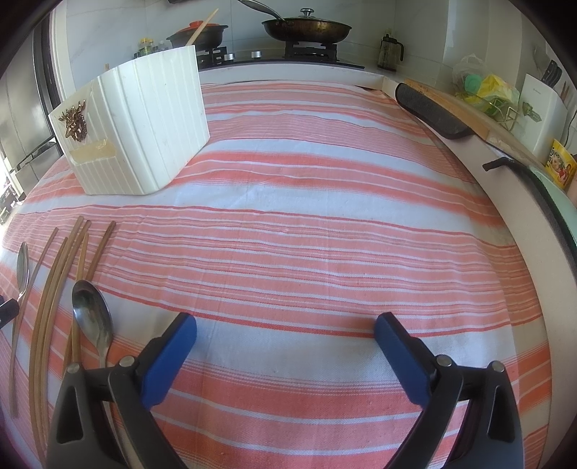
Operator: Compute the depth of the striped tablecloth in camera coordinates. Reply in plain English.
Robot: That's 6.1 inches.
